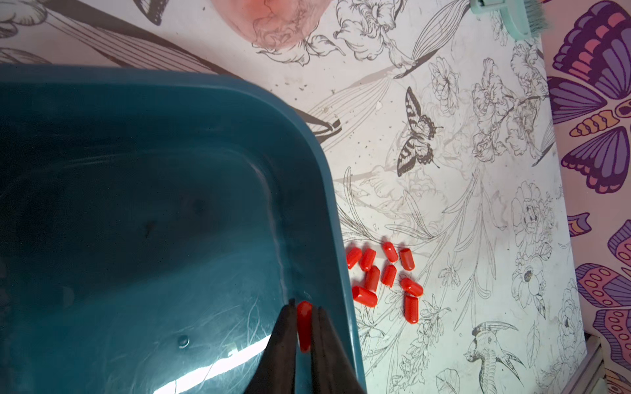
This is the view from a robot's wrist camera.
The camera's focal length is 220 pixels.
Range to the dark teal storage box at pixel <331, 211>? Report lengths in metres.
Relative to the camera, the dark teal storage box at pixel <331, 211> sits at a depth of 0.104 meters.
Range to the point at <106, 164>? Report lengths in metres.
Relative to the camera, the point at <106, 164> sits at a depth of 0.119 meters.
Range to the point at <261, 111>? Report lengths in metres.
Relative to the camera, the point at <261, 111> sits at a depth of 0.102 meters.
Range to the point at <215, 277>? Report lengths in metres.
Relative to the camera, the point at <215, 277> sits at a depth of 0.139 meters.
